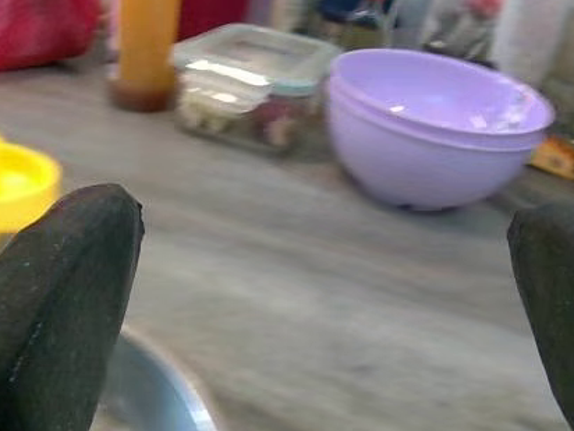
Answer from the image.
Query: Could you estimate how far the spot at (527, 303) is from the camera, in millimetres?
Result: 99
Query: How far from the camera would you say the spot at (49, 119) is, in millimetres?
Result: 397
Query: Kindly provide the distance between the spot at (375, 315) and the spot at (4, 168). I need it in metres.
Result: 0.176
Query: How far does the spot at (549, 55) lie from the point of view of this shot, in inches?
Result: 20.1
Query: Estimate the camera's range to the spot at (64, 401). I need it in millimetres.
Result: 69
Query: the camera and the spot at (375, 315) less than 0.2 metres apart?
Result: No
